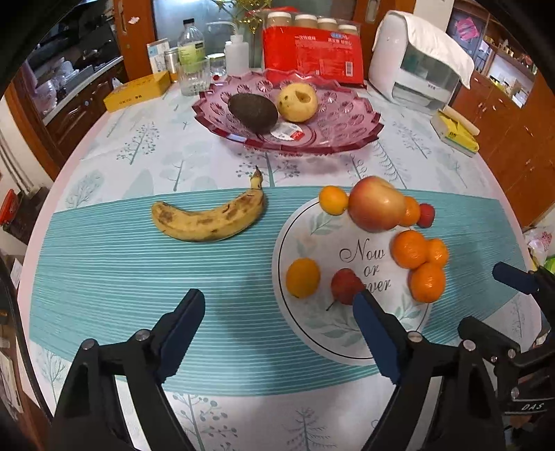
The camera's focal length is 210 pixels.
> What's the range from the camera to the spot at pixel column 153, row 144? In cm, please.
30 centimetres
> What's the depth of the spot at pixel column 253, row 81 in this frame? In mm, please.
321 millimetres
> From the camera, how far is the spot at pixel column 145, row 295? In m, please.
0.19 metres
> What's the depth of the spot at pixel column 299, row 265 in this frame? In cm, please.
19 centimetres
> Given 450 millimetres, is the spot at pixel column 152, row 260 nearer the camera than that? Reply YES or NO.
YES
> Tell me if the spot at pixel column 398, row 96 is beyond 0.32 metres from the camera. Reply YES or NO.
YES
